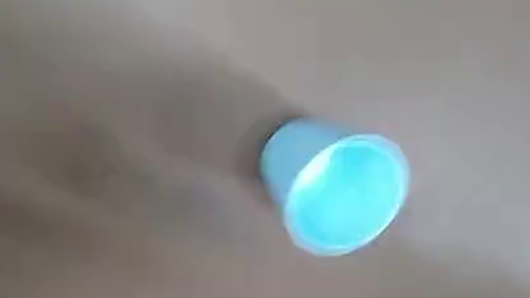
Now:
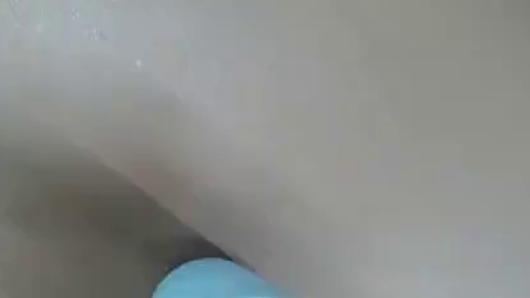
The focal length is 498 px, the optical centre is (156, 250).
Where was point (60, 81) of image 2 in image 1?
[213, 15]
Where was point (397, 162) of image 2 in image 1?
[420, 46]
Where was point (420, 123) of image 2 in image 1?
[437, 18]
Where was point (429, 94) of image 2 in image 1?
out of view
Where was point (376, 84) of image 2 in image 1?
out of view
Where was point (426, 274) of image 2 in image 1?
[435, 118]
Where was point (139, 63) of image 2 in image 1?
out of view
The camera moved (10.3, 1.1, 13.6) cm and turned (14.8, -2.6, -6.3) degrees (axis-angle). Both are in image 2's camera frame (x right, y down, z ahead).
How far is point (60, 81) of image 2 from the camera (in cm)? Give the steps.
In image 1: (213, 15)
Lens distortion: small
Corrected for the turn = (213, 15) rotated by (-14.8, 2.6, 6.3) degrees = (248, 165)
Parallax in x = 248 - 60 = 188 px
Pixels from centre = 248 - 156 = 92 px
Depth = (focal length * move right - pixels from centre * move ahead) / parallax = (498 * 10.3 - 92 * 13.6) / 188 = (5129.4 - 1251.2) / 188 = 3878.2 / 188 = 20.6 cm
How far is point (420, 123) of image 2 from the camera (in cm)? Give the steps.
In image 1: (437, 18)
Lens distortion: small
Corrected for the turn = (437, 18) rotated by (-14.8, 2.6, 6.3) degrees = (461, 187)
Parallax in y = 187 - 123 = 64 px
Pixels from centre = 187 - 250 = -63 px
Depth = (focal length * move down - pixels from centre * move ahead) / parallax = (498 * 1.1 - (-63) * 13.6) / 64 = (547.8 - (-856.8)) / 64 = 1404.6 / 64 = 21.9 cm
